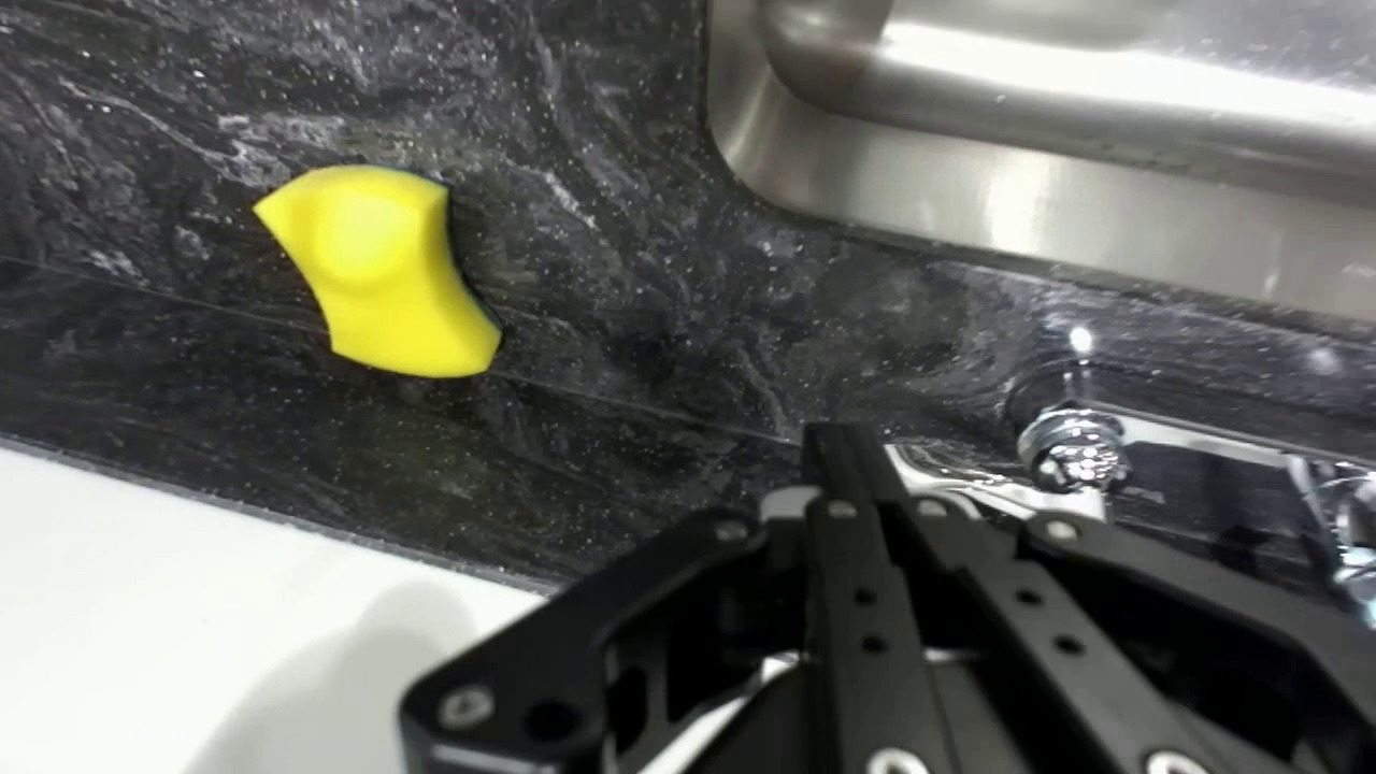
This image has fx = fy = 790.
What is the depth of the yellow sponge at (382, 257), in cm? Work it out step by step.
Actual span ≈ 10.0 cm
Opposite edges: (331, 166), (450, 378)
Span in the image = sqrt((450 - 331)^2 + (378 - 166)^2) = 243 px
Depth = focal length * actual span / span in the image = 790 * 10.0 / 243 = 32.5 cm
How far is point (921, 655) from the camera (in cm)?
8.7
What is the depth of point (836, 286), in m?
0.30
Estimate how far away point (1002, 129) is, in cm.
35.4
